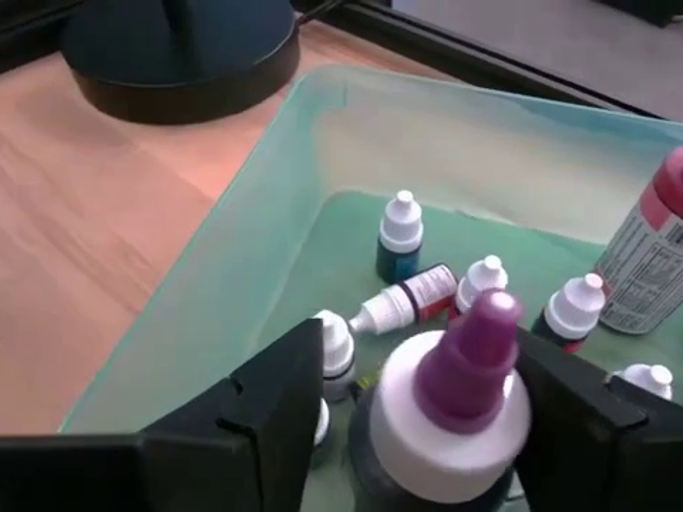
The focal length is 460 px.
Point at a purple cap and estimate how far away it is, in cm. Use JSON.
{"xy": [466, 367], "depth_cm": 6.1}
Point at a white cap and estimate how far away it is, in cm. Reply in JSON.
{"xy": [576, 303], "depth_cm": 16.7}
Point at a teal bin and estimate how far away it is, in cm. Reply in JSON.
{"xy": [525, 169], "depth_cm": 24.1}
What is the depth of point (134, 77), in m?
0.27
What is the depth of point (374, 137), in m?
0.24
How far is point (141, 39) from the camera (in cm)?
29.4
